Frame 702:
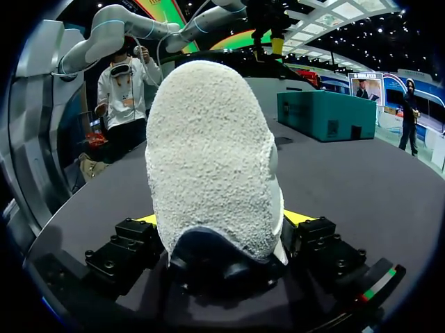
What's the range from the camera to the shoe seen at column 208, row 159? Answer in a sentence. It's 0.058 m away.
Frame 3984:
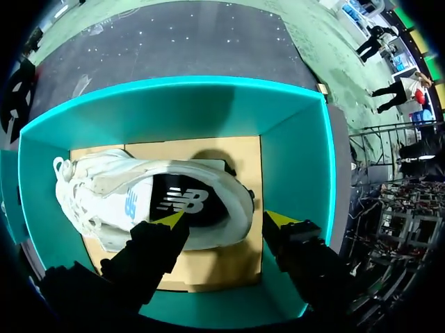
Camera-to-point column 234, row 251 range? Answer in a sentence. It's about 0.207 m away.
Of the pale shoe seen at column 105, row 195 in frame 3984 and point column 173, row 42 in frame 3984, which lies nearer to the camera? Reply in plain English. The pale shoe seen at column 105, row 195 in frame 3984, by the look of it.
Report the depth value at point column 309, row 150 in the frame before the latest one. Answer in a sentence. Its depth is about 0.295 m.
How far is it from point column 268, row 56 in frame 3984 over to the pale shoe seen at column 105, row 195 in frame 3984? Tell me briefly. Around 1.595 m, point to point.
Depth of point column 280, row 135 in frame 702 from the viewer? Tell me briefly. 0.432 m from the camera.
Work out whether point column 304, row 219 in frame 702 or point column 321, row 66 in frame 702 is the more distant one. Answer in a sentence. Point column 321, row 66 in frame 702 is the more distant one.
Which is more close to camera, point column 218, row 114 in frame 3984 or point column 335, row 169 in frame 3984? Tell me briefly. Closer: point column 218, row 114 in frame 3984
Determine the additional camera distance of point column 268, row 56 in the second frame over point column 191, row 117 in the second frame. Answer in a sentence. It's 1.035 m deeper.
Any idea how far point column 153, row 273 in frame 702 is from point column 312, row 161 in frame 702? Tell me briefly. roughly 0.291 m
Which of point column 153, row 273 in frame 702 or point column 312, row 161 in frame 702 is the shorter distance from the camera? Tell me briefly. Point column 153, row 273 in frame 702.
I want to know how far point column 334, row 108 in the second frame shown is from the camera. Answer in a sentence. That's 0.280 m.
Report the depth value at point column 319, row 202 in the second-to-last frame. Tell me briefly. 0.146 m.
